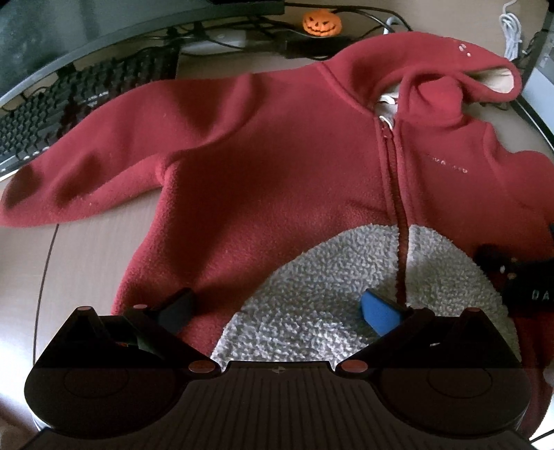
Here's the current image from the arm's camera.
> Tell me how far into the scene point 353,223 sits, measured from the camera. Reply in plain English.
7.0 inches from the camera.
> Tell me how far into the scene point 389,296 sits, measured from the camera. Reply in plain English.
5.9 inches from the camera.
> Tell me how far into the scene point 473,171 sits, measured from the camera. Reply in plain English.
8.1 inches from the camera.
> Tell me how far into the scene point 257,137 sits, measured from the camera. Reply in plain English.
8.4 inches from the camera.
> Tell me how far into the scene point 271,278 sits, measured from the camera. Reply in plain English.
6.2 inches from the camera.
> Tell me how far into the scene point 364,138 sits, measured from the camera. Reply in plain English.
8.6 inches from the camera.
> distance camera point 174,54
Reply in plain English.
I'd estimate 9.8 inches.
